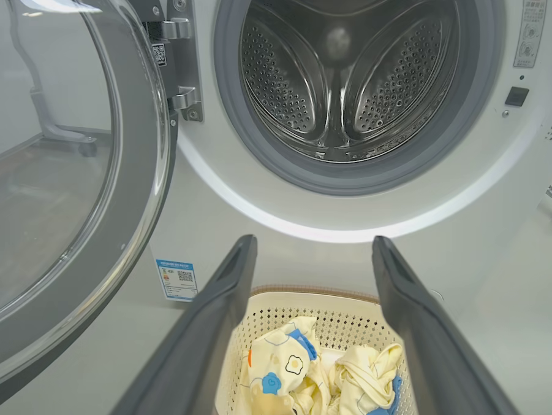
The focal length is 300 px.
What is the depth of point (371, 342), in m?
0.511
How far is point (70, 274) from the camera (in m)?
0.244
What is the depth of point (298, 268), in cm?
51.5
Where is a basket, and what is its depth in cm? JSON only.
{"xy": [352, 325], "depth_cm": 52.5}
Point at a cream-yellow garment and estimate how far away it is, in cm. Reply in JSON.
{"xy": [363, 372], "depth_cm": 42.0}
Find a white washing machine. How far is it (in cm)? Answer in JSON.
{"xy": [371, 110], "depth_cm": 41.1}
